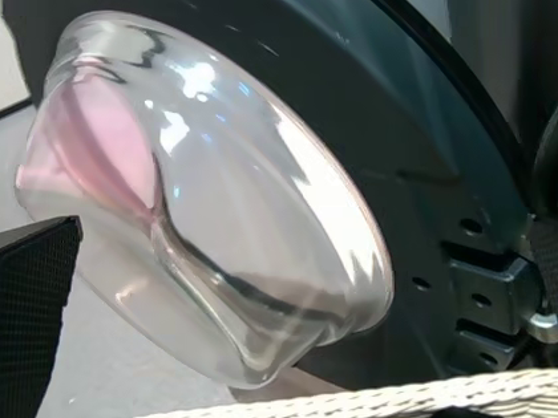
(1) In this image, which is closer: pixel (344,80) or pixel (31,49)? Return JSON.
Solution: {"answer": "pixel (344,80)"}
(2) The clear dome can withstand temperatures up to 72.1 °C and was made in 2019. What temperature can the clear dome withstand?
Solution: The clear dome can withstand up to 72.1 °C.
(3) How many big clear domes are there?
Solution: There is one big clear dome.
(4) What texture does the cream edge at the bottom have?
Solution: It has a twisted, rope-like texture.
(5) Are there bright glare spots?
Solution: Yes, bright light reflects in several spots off the shiny, clear surface.
